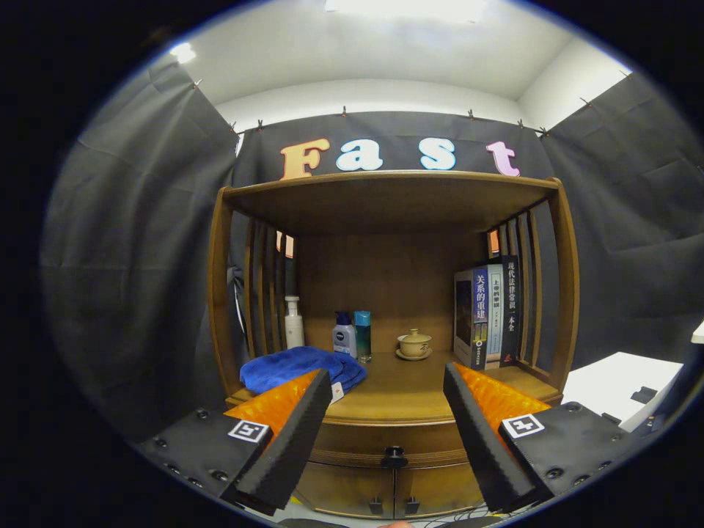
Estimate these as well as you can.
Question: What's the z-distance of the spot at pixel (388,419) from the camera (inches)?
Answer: Around 11.1 inches.

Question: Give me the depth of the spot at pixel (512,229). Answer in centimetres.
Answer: It's 46.9 centimetres away.

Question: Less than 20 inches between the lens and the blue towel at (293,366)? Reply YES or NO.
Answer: YES

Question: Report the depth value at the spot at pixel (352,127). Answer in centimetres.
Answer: It's 131.8 centimetres away.

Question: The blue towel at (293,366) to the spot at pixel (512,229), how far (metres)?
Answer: Approximately 0.574 metres.

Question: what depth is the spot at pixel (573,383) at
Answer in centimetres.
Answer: Looks like 38.4 centimetres.

